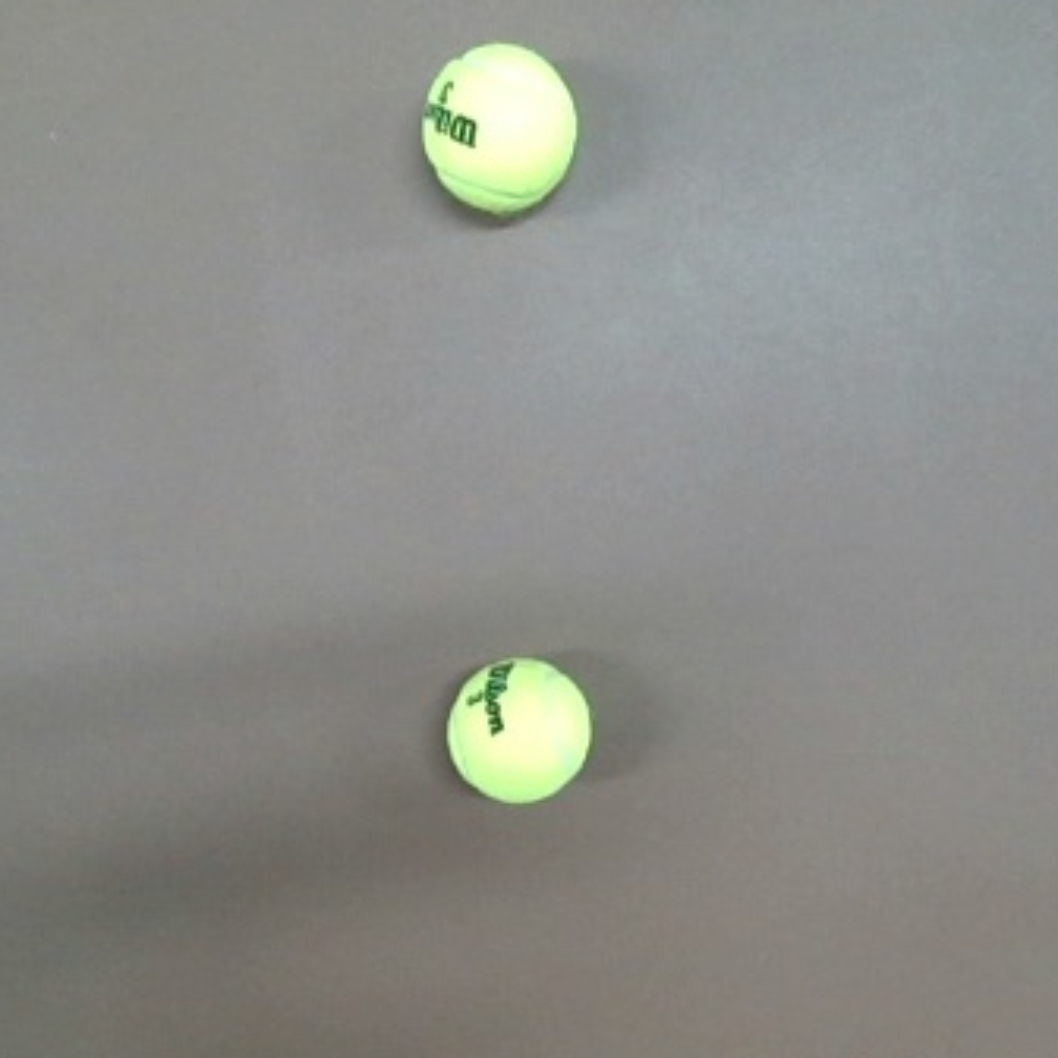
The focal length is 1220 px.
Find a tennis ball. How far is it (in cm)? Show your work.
Position in the image: (499, 127)
Edges: (423, 130), (574, 130)
Size in pixels = 574 - 423 = 151 px
Actual size ≈ 6.6 cm
Distance from the camera = focal length * actual size / size in pixels = 1220 * 6.6 / 151 = 53.3 cm
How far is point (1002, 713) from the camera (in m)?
0.62
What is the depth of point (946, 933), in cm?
64.4
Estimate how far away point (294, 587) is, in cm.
61.2
